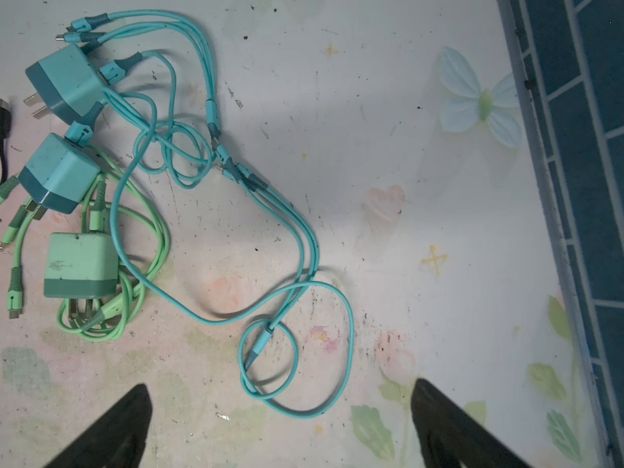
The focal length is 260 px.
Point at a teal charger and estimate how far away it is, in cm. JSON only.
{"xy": [59, 172], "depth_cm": 19.4}
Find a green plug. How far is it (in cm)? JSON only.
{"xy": [15, 296], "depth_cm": 21.3}
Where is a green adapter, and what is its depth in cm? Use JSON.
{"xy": [82, 256], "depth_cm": 19.1}
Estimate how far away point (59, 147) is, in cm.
19.8
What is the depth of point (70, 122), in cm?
22.5
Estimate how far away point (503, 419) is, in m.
0.235
